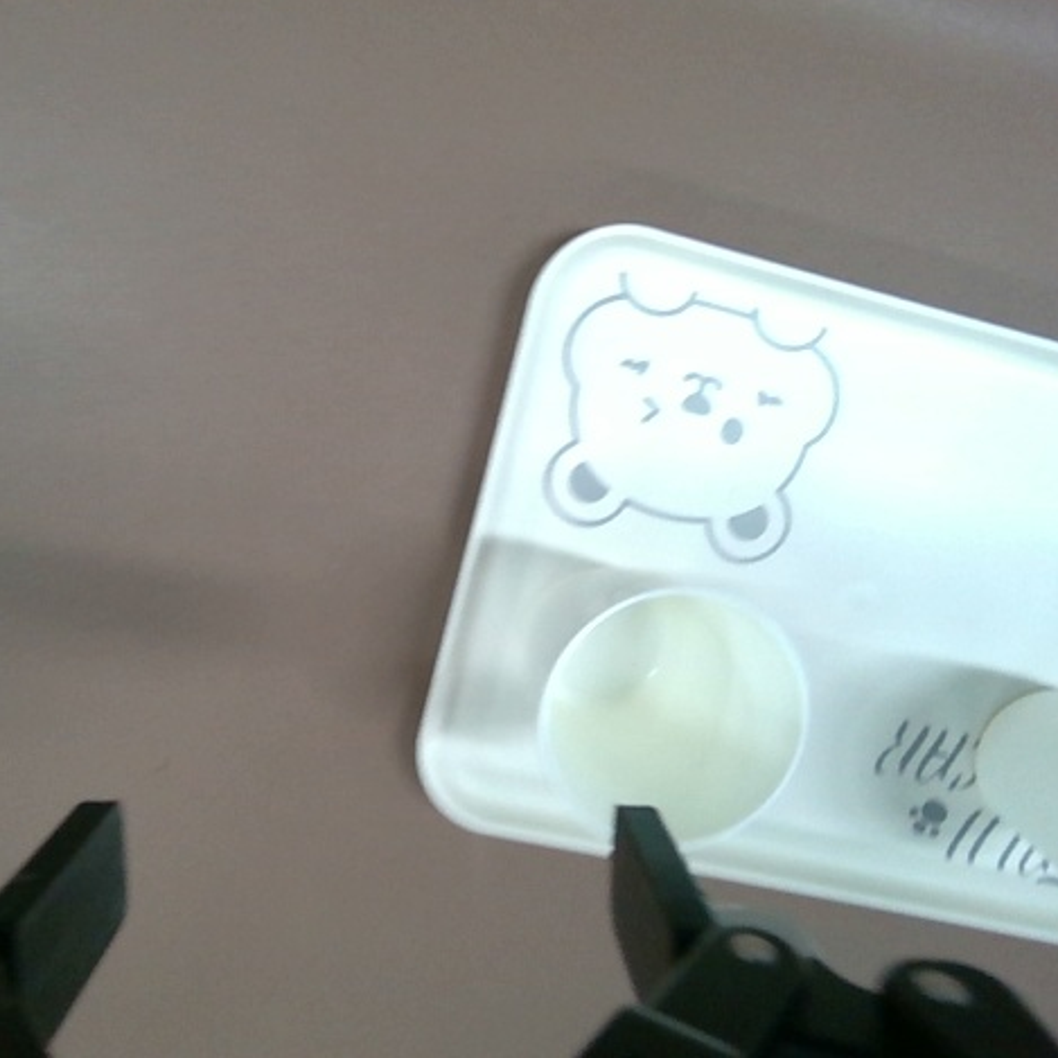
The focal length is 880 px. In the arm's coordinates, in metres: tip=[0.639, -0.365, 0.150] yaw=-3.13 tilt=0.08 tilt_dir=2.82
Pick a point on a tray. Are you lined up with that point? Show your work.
Tray: pixel (959, 492)
Going straight down, the gripper lands at: (361, 649)
Error right in the picture ≈ 0.224 m
Error up in the picture ≈ 0.051 m
Picture right, in the arm's axes = (cos(yaw), sin(yaw)) = (cos(-3.13), sin(-3.13)) = (-1.000, -0.012)
Picture up, in the arm's axes = (-sin(yaw), cos(yaw)) = (0.012, -1.000)
Move = error right × picture right + error up × picture up = 0.224 × (-1.000, -0.012) + 0.051 × (0.012, -1.000) = (-0.223, -0.054) m
Target = tip + move = (0.639, -0.365) + (-0.223, -0.054) = (0.416, -0.419) m
Distance to move = √((-0.223)² + (-0.054)²) = 0.229 m
Lined up (within 0.02 m)? 0.229 ≥ 0.02, so no
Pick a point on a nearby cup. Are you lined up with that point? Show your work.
Nearby cup: pixel (671, 716)
Going straight down, the gripper lands at: (361, 649)
Error right in the picture ≈ 0.114 m
Error up in the picture ≈ -0.028 m
Picture right, in the arm's axes = (cos(yaw), sin(yaw)) = (cos(-3.13), sin(-3.13)) = (-1.000, -0.012)
Picture up, in the arm's axes = (-sin(yaw), cos(yaw)) = (0.012, -1.000)
Move = error right × picture right + error up × picture up = 0.114 × (-1.000, -0.012) + (-0.028) × (0.012, -1.000) = (-0.114, 0.027) m
Target = tip + move = (0.639, -0.365) + (-0.114, 0.027) = (0.525, -0.338) m
Distance to move = √((-0.114)² + 0.027²) = 0.117 m
Lined up (within 0.02 m)? 0.117 ≥ 0.02, so no
